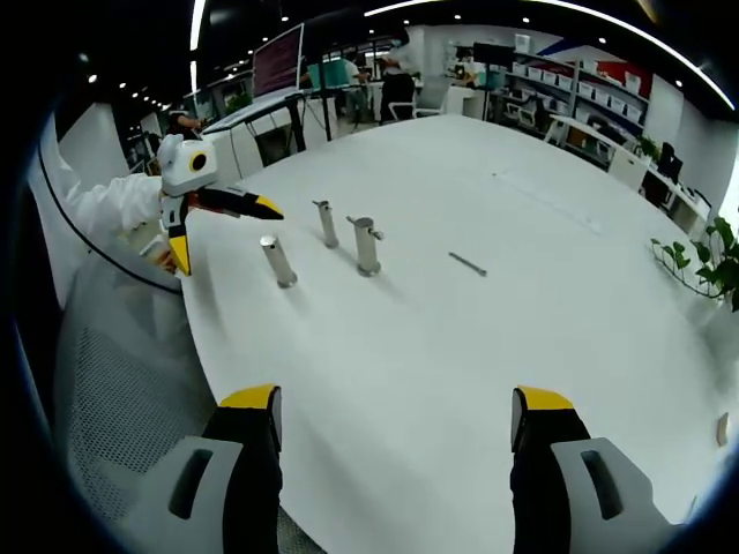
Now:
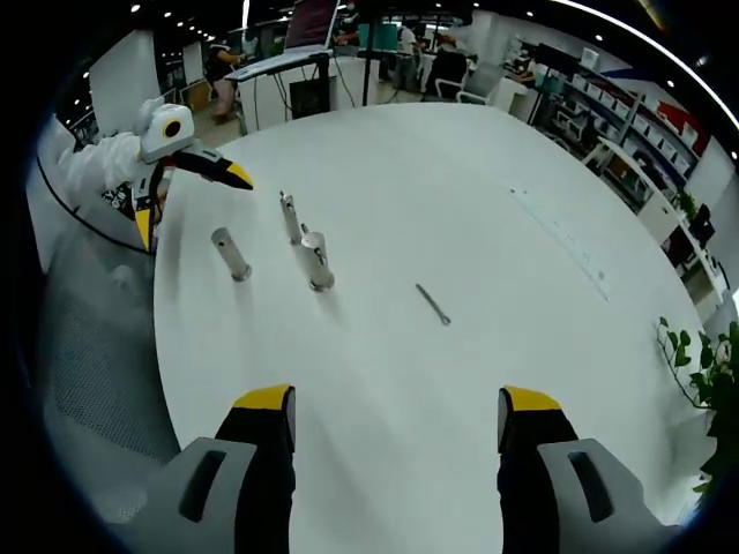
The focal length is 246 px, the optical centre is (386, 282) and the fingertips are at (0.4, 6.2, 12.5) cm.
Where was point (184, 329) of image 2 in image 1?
[236, 343]
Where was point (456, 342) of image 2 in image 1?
[497, 287]
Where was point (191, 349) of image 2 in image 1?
[249, 358]
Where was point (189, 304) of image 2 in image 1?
[235, 320]
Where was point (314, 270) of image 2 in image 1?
[363, 257]
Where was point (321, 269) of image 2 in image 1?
[371, 253]
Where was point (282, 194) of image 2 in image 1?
[316, 203]
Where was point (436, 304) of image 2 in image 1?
[471, 263]
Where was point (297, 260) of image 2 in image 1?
[339, 257]
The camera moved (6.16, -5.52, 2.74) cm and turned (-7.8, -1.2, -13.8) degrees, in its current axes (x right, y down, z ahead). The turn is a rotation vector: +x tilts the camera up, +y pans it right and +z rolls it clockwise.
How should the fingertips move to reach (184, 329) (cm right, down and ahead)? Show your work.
In image 1: (236, 343)
Lens distortion: too large to triangulate
Depth by eye ≈ 19.8 cm
Right of the camera ≈ -22.2 cm
Down from the camera ≈ 5.1 cm
Offset = (right, down, depth) - fingertips = (-22.2, 5.1, 19.8) - (0.4, 6.2, 12.5) = (-22.6, -1.1, 7.3) cm
Between the fingers? no
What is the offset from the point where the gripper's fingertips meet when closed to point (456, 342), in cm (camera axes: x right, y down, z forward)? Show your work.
In image 1: (497, 287)
Lens distortion: small
Without the rotation = (497, 287) rotated by (7.8, 1.2, 13.8) degrees = (503, 281)
Parallax in y = 281 - 342 = -61 px
Pixels from centre = 281 - 282 = -1 px
Depth = (focal length × move down - pixels from centre × move ahead) / parallax = (246 × (-5.52) - (-1) × 2.74) / (-61) = (-1357.92 - (-2.74)) / (-61) = -1355.18 / (-61) = 22.2 cm
Right of the camera ≈ 6.7 cm
Down from the camera ≈ 5.7 cm
Offset = (right, down, depth) - fingertips = (6.7, 5.7, 22.2) - (0.4, 6.2, 12.5) = (6.3, -0.5, 9.7) cm
Between the fingers? no
